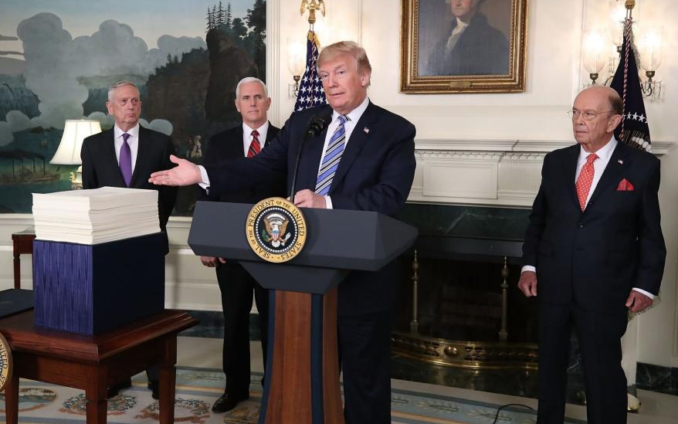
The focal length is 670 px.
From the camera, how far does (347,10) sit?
5079 mm

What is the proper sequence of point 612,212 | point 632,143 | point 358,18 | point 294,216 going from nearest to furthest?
point 294,216 < point 612,212 < point 632,143 < point 358,18

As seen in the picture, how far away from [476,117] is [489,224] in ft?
2.53

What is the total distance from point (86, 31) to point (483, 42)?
3269mm

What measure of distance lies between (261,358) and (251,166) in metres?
2.41

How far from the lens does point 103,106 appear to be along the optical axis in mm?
5642

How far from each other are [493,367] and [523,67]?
2091mm

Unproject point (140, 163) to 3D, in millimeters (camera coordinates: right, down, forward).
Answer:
(-1117, -273, 3755)

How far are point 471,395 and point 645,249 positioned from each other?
1620 mm

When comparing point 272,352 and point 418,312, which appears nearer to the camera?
point 272,352

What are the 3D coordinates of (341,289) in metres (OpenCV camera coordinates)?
(0.01, 0.30, 2.62)

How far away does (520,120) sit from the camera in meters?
4.73

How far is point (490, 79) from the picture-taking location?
4.75 metres

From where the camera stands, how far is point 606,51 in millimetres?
4460

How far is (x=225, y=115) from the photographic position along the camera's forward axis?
18.1ft

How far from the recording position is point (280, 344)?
2.13m

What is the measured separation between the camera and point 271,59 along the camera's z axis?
5299 millimetres

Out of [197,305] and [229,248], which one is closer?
[229,248]

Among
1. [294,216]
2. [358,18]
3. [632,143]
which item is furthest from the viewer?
[358,18]

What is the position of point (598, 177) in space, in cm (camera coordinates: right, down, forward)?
(117, -16, 304)

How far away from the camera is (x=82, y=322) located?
2.15 meters

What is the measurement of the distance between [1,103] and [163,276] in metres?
3.98
